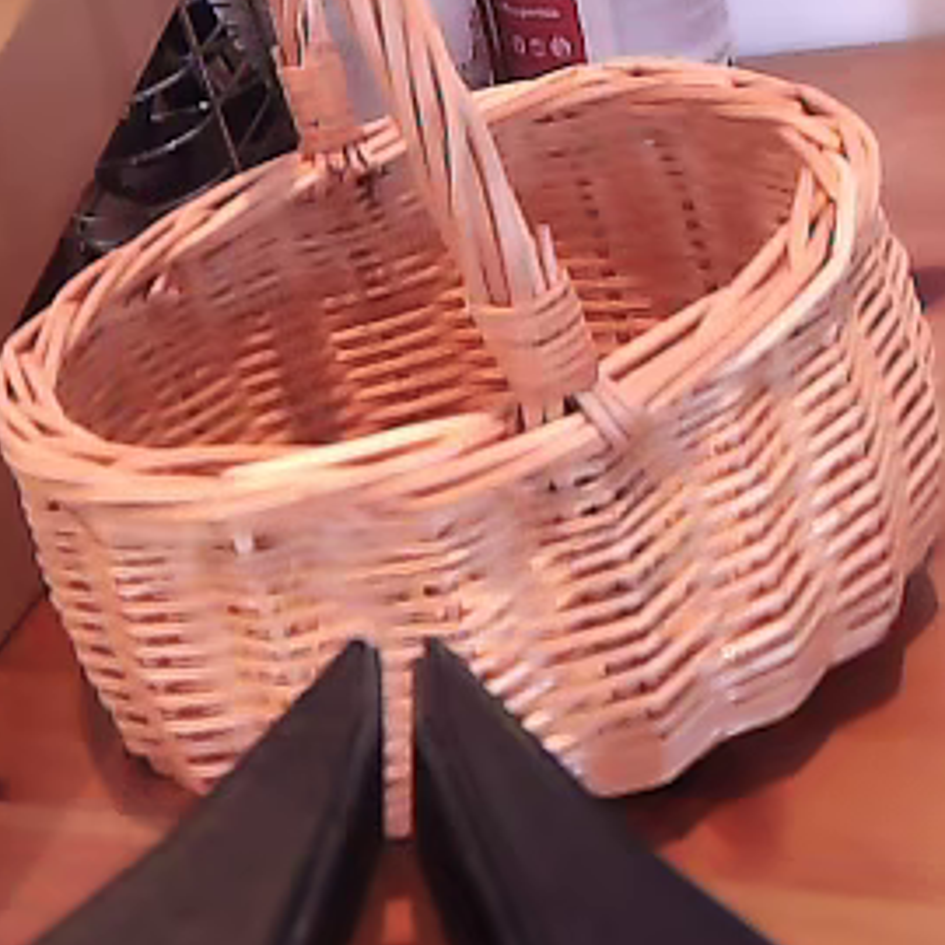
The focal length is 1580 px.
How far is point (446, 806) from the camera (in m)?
0.103
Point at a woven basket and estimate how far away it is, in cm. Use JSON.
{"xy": [456, 456], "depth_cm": 29.7}
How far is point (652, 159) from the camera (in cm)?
43.0
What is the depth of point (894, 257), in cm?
36.3
